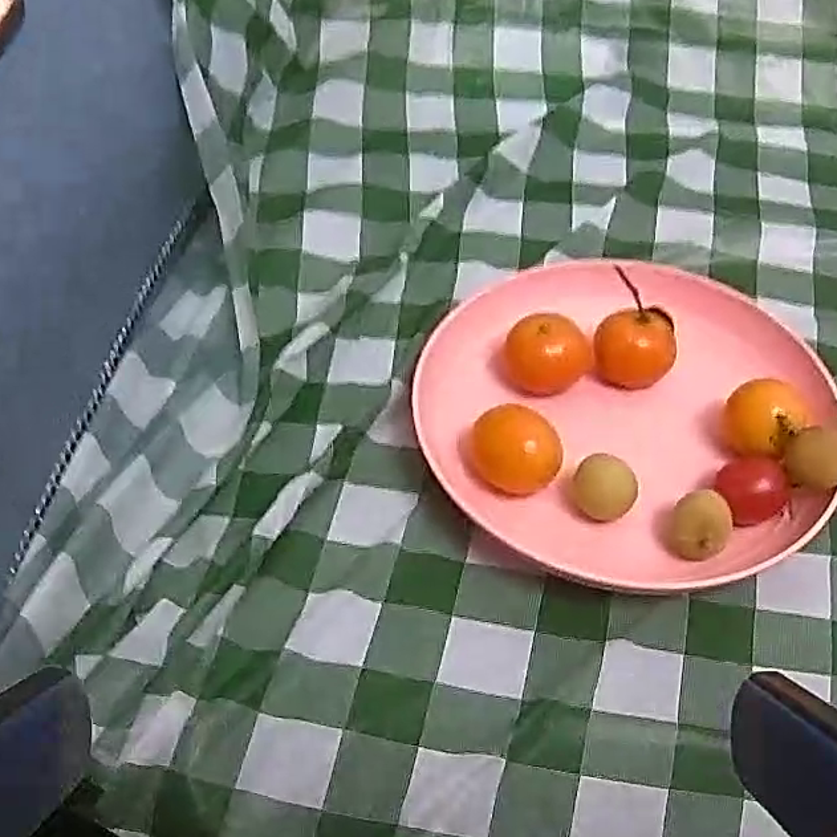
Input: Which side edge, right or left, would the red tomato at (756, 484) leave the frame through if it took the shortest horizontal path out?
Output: right
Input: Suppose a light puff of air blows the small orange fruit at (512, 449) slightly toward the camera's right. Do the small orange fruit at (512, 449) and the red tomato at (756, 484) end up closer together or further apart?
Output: closer together
